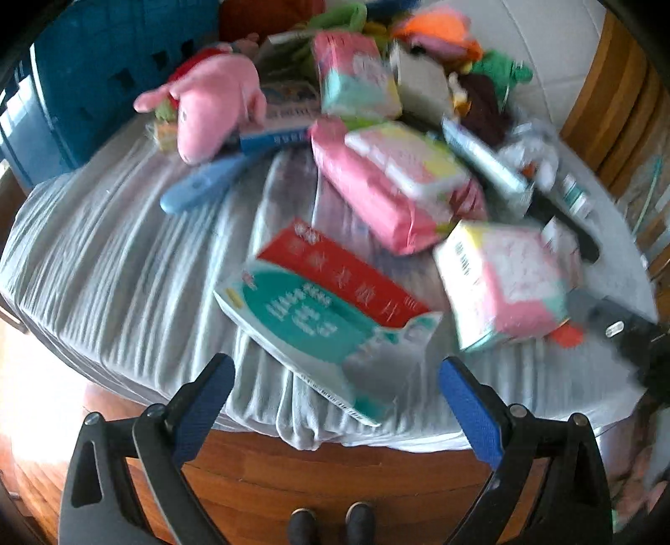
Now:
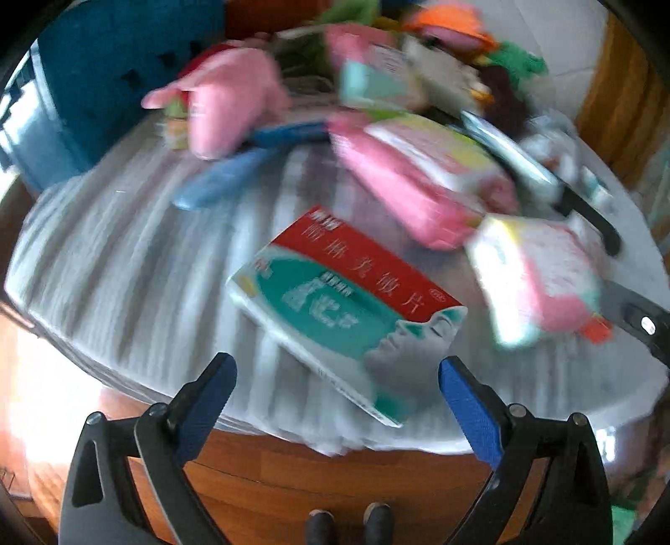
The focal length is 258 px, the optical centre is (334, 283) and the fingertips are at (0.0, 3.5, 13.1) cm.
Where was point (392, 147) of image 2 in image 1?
[368, 157]
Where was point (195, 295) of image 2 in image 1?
[180, 296]
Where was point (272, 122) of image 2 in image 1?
[255, 129]
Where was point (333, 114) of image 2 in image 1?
[313, 123]
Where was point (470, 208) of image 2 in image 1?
[439, 217]
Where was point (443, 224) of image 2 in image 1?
[411, 232]
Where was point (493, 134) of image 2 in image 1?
[467, 143]
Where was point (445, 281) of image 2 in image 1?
[416, 288]
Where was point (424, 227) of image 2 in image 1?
[393, 235]
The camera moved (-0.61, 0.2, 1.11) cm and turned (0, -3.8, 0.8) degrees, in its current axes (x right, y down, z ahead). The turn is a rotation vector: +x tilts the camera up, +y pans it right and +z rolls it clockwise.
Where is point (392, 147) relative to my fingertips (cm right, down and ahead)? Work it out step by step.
Same point in image 1: (368, 157)
Lens distortion: too large to triangulate
Estimated depth ~ 16.0 cm
Right of the camera ~ 4.1 cm
Down from the camera ~ -9.6 cm
Offset = (right, down, depth) - fingertips = (4.1, -9.6, 16.0) - (0.0, 3.5, 13.1) = (4.1, -13.1, 2.9) cm
Between the fingers? no
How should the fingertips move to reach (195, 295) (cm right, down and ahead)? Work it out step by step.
Same point in image 1: (180, 296)
Lens distortion: too large to triangulate
Estimated depth ~ 14.0 cm
Right of the camera ~ -8.4 cm
Down from the camera ~ 0.7 cm
Offset = (right, down, depth) - fingertips = (-8.4, 0.7, 14.0) - (0.0, 3.5, 13.1) = (-8.4, -2.8, 0.9) cm
Between the fingers? no
